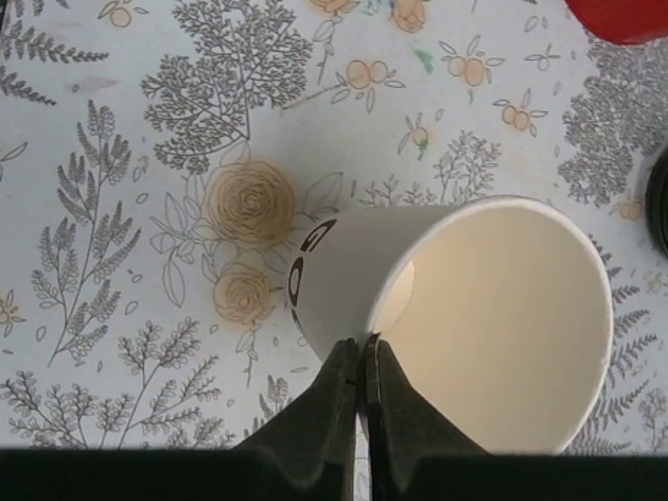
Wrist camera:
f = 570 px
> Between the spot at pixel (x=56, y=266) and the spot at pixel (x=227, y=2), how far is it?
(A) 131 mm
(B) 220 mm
(A)
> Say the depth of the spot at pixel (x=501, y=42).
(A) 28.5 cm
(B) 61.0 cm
(A)
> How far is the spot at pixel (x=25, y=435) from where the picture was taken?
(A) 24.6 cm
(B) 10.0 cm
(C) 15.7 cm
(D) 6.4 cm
(A)
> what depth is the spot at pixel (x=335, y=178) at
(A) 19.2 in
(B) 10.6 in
(B)
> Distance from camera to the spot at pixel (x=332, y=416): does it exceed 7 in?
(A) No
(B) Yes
(A)
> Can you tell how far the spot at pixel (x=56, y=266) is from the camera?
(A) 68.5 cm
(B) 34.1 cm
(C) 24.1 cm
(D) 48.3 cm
(C)
